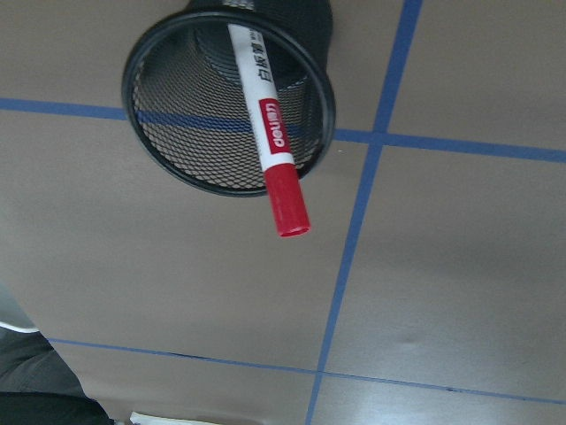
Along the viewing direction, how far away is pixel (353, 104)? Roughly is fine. 28cm
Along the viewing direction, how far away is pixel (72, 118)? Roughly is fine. 31cm
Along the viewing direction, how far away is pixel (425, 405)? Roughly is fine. 62cm
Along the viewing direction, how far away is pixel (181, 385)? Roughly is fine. 67cm
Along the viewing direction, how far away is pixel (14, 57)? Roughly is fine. 28cm
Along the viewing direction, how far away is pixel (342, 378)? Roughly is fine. 58cm
